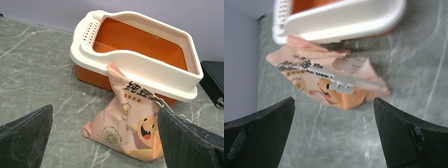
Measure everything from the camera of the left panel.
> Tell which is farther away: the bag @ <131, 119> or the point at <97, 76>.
The point at <97, 76>.
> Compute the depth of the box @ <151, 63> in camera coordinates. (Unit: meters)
Approximately 0.463 meters.
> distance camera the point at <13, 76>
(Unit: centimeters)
Approximately 49.4 centimeters.
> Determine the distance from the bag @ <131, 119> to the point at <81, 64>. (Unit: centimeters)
Approximately 18.6 centimeters.
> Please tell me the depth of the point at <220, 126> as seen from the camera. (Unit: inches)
Approximately 25.1 inches.
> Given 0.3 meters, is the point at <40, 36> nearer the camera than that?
No.
